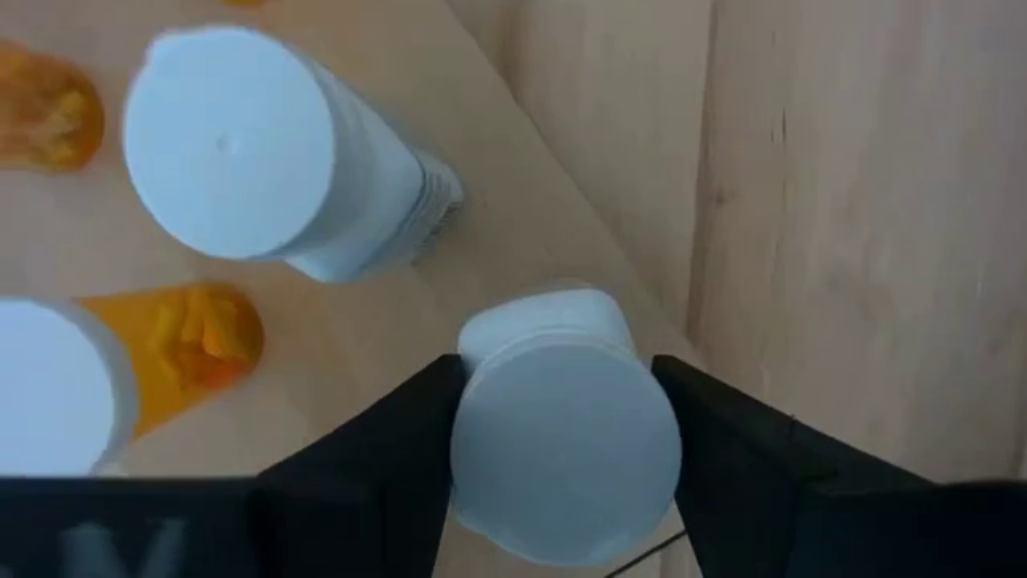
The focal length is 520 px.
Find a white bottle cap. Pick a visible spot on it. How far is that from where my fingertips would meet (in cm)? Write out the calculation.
Where the fingertips would meet: at (565, 385), depth ≈ 11.0 cm
White bottle cap: at (565, 451), depth ≈ 8.6 cm
Ahead = object depth − fingertip depth = 8.6 − 11.0 = -2.4 cm
Right of the fingertips ≈ -0.2 cm
Down from the fingertips ≈ 0.7 cm
Straight-line distance = √(ahead² + right² + down²) = √((-2.4)² + (-0.2)² + 0.7²) = 2.5 cm
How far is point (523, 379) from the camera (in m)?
0.086
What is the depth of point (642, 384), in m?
0.085
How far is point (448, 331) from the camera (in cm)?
17.6
